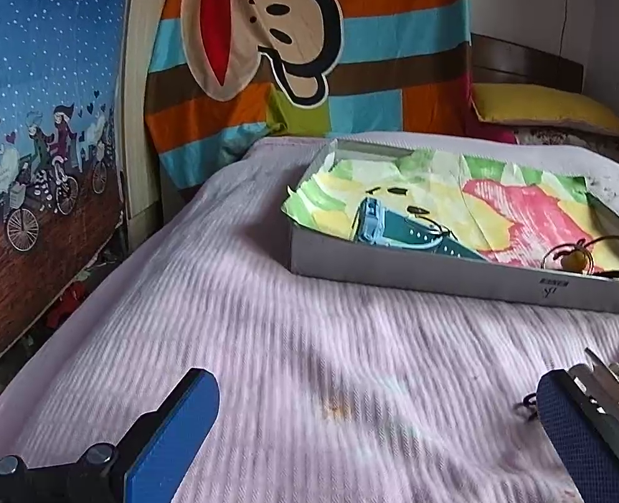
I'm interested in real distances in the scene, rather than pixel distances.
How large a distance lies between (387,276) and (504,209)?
0.23m

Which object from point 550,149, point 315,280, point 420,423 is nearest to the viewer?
point 420,423

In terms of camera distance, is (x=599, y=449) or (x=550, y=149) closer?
(x=599, y=449)

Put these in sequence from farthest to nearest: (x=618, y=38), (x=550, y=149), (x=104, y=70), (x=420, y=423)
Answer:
1. (x=618, y=38)
2. (x=104, y=70)
3. (x=550, y=149)
4. (x=420, y=423)

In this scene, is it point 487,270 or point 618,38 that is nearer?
point 487,270

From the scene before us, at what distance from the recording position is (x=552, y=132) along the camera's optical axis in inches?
43.87

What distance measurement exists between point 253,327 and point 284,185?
0.22 meters

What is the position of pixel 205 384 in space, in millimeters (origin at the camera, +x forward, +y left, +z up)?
(107, 32, -39)

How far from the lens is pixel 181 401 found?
0.09 metres

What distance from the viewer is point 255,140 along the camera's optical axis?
127.1 centimetres

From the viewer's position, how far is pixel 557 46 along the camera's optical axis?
54.95 inches

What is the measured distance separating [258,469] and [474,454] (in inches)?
3.64

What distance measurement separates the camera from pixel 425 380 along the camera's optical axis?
18.1cm

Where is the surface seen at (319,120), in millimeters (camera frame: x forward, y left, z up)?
(1407, -27, 498)

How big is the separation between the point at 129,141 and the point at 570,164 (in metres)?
1.31

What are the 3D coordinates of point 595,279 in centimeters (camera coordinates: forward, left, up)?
(21.6, -20.0, -1.9)

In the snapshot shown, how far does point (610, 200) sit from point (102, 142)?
117.3 cm

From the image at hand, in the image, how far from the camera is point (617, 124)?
1.05 meters

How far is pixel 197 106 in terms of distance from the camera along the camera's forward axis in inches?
49.41

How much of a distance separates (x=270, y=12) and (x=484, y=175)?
127.5 cm

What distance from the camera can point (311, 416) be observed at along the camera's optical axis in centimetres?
15.3

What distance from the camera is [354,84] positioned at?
1431mm

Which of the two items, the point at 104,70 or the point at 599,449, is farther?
the point at 104,70
